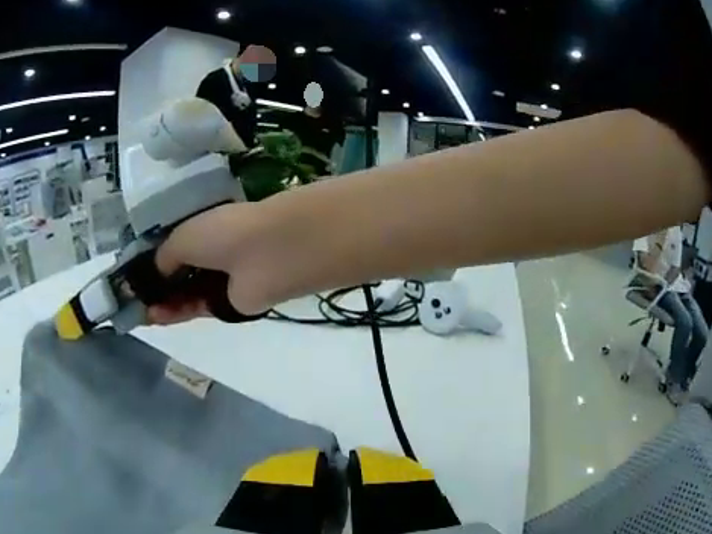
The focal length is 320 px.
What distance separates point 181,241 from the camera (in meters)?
0.156

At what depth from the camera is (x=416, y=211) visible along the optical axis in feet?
0.443

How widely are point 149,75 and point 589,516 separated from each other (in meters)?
3.949

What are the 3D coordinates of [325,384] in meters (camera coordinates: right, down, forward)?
(-0.036, 0.138, 0.361)

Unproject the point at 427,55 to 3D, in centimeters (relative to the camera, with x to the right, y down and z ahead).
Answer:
(98.0, -297.6, 370.6)

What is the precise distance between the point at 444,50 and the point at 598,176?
462.7 cm

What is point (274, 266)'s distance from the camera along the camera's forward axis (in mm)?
153

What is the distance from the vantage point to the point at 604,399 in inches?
55.29

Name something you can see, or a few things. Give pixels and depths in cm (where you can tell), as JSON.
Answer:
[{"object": "small sewn label", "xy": [187, 380]}, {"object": "black cable", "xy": [383, 375]}, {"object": "white bench", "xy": [483, 392], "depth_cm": 35.3}]

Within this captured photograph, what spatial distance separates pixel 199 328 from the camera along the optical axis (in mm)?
461

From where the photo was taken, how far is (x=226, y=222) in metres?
0.152

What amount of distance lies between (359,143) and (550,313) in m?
2.154

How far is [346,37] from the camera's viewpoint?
3.319 meters

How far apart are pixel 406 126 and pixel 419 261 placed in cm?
625.1

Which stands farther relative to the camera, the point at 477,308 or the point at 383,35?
the point at 383,35

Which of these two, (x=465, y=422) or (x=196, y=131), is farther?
(x=465, y=422)

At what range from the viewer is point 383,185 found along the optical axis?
14.0 cm

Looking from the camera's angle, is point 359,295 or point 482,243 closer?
point 482,243
